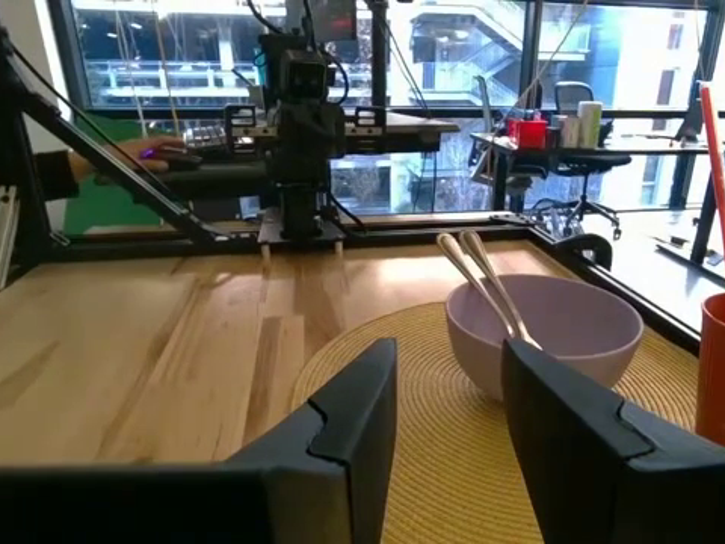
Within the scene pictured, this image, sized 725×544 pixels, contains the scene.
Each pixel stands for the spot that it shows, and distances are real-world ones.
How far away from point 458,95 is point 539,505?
3.655 metres

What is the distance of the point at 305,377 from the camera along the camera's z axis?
1.374 feet

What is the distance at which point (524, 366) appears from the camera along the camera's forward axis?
0.284ft

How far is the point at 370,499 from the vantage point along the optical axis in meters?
0.073

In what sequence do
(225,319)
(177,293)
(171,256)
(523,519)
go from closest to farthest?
1. (523,519)
2. (225,319)
3. (177,293)
4. (171,256)

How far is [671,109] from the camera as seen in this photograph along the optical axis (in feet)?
11.882

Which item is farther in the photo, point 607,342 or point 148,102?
point 148,102

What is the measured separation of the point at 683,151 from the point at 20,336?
2.896 meters

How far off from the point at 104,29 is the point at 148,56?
10.35 inches

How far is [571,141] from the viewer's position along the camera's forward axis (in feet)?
7.686

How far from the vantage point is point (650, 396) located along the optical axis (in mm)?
372

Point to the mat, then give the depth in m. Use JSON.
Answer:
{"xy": [449, 396], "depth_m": 0.385}

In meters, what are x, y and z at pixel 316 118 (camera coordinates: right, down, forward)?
(-0.051, -0.176, 0.571)

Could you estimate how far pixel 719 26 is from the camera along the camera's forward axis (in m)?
3.486

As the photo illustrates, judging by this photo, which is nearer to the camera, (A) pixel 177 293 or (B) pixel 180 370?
(B) pixel 180 370

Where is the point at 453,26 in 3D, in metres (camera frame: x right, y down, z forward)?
(0.626, -1.671, 3.288)

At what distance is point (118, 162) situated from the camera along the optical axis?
26.71 inches

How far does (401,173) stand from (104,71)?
6.340ft
